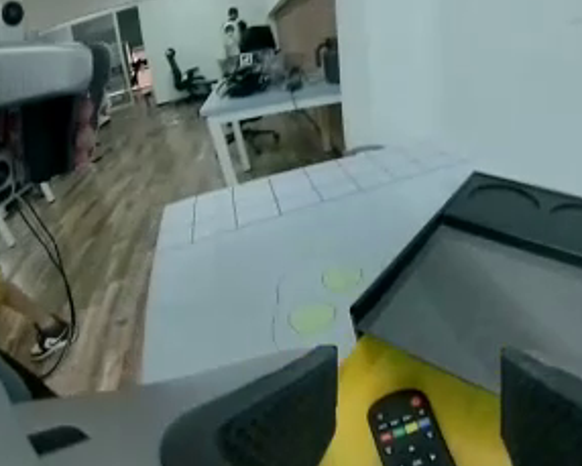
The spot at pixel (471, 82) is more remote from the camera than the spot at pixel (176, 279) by 0.21 m.
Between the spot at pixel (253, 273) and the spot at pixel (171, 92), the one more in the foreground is the spot at pixel (253, 273).
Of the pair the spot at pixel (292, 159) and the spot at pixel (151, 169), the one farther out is the spot at pixel (151, 169).
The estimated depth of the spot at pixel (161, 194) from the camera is 2.78 m.
